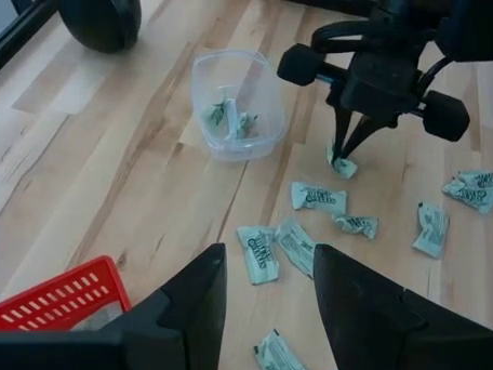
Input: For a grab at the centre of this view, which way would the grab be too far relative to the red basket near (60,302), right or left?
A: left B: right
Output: B
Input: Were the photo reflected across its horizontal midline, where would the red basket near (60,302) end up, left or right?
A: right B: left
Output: B
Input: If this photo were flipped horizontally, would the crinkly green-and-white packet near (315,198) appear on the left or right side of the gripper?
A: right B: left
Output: B
